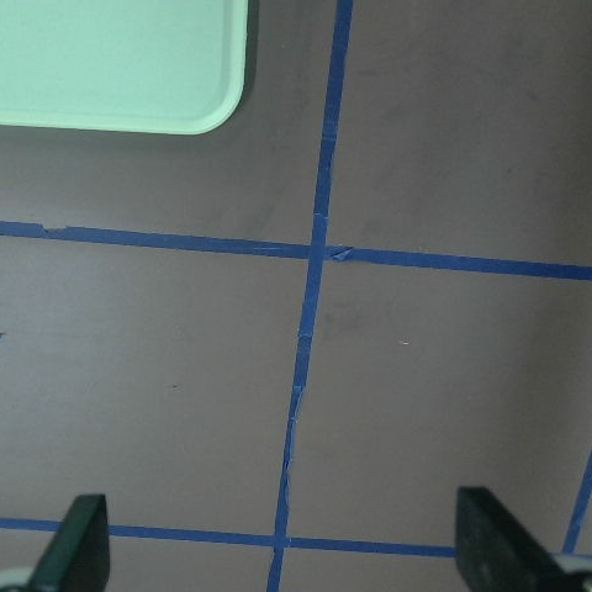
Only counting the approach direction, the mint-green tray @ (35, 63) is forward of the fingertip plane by 0.22 meters.
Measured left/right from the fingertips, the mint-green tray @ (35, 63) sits 0.14 meters left.
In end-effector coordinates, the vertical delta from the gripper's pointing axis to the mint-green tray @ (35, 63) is 0.18 meters up.
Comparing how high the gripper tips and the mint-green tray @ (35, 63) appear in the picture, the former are lower.
